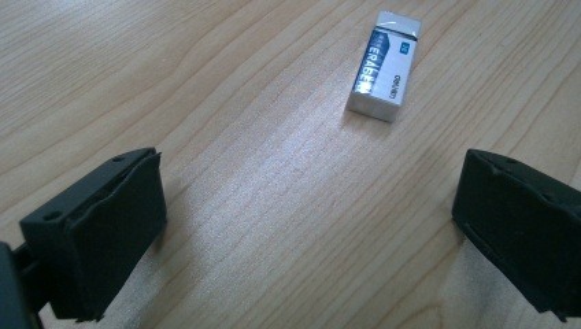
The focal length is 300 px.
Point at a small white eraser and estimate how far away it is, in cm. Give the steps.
Pixel: (378, 91)
Opposite edges: (363, 58), (408, 73)
Size in the image = √((408 − 363)² + (73 − 58)²) = 47 px
Real size ≈ 1.7 cm
Distance from the camera = focal length × real size / size in the image = 300 × 1.7 / 47 = 10.9 cm
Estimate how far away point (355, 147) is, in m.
0.106
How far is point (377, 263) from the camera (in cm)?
9.1
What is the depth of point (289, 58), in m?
0.121
